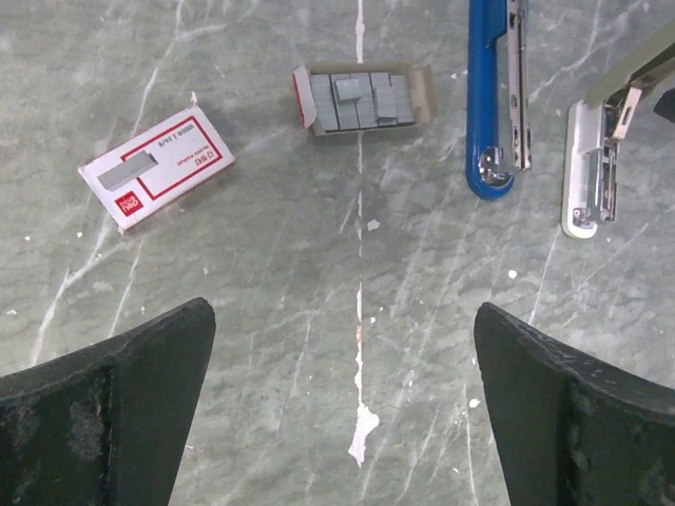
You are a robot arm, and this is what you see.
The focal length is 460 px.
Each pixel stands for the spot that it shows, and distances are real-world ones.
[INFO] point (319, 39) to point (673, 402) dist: 27.6 cm
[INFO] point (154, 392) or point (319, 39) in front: point (154, 392)
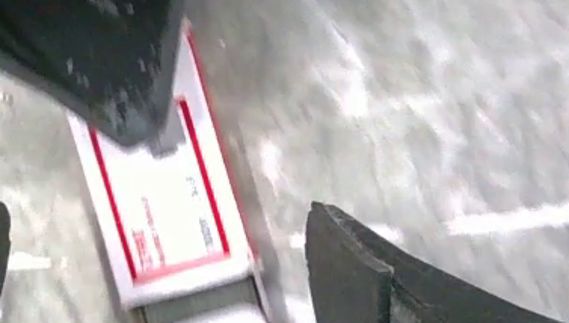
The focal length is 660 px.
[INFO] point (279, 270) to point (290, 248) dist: 0.7 cm
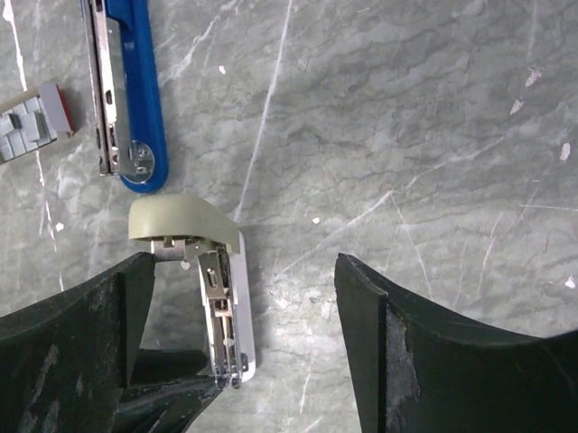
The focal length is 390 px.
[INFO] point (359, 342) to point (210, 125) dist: 17.6 cm
